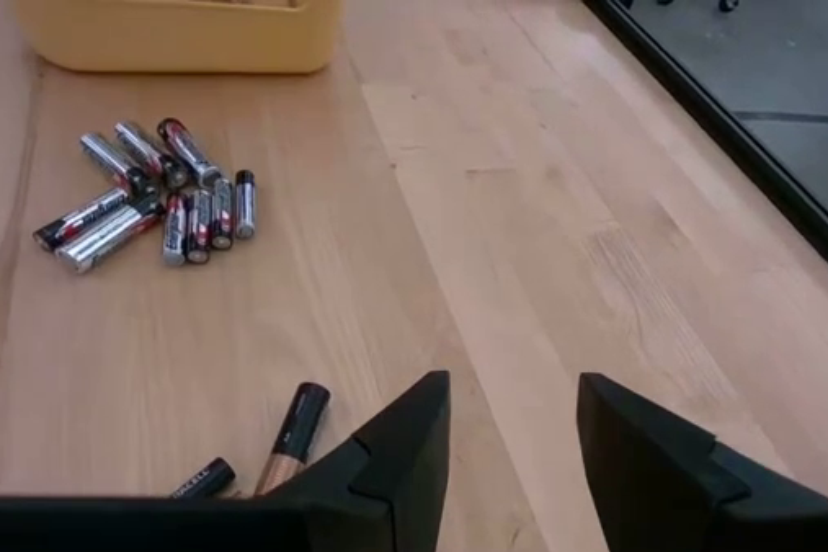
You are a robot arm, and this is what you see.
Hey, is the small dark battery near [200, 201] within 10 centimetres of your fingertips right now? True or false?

false

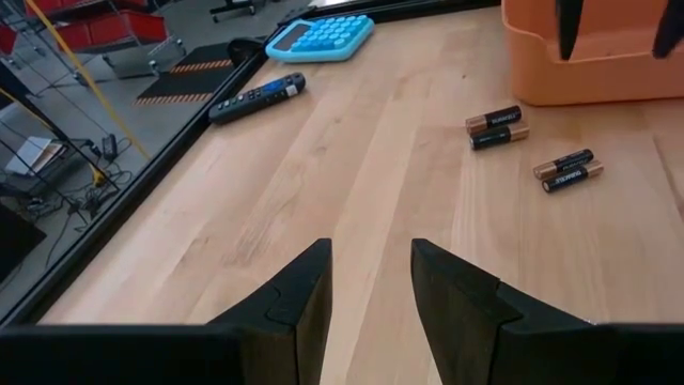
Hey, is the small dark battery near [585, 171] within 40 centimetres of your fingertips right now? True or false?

true

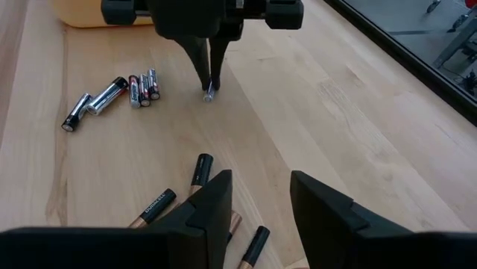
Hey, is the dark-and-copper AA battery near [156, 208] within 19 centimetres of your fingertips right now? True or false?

true

